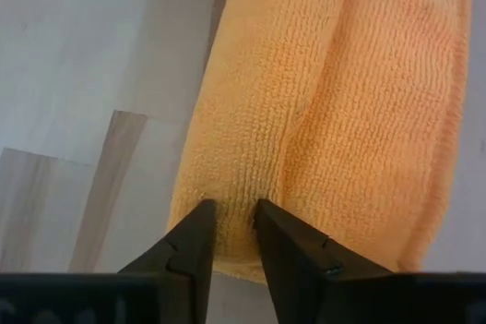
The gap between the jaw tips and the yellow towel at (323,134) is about five centimetres.
